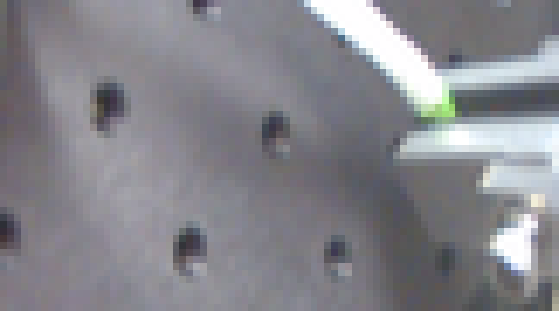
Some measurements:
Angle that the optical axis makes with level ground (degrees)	53
